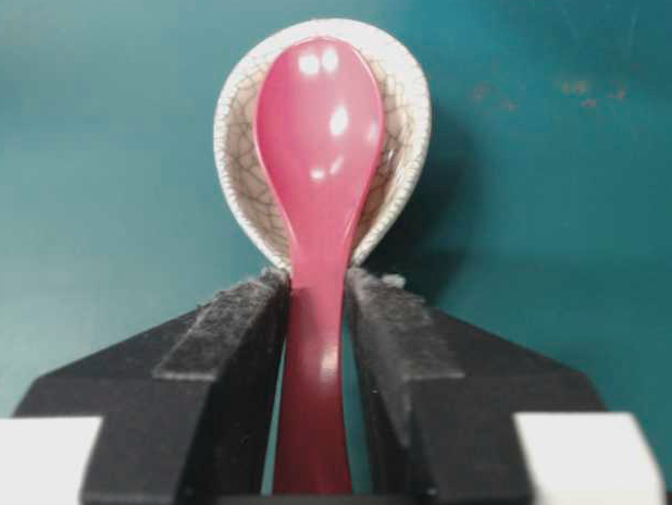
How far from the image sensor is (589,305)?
197mm

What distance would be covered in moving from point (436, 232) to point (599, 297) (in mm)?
50

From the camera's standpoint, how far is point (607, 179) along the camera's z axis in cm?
21.7

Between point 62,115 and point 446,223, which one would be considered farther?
point 62,115

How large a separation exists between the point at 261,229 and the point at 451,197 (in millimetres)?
62

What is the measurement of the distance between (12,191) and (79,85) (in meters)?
0.048

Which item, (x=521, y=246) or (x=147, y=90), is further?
(x=147, y=90)

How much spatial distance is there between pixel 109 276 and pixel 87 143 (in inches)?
2.21

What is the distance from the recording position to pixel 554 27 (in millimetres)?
250

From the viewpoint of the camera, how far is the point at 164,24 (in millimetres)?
272

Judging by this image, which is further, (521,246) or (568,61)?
(568,61)

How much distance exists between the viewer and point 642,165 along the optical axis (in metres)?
0.218

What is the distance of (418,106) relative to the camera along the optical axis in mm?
202

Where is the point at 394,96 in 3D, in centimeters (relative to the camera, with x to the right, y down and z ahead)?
(1.7, -4.6, 21.0)

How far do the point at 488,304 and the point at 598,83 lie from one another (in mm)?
90

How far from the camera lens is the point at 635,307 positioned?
19.5cm

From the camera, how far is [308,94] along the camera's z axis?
0.203m

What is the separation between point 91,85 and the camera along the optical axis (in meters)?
0.259

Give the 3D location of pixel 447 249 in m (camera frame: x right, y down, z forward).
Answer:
(0.033, -0.001, 0.210)

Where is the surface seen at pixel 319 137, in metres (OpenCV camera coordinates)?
(-0.005, -0.032, 0.197)

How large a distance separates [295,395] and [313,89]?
9.2 cm
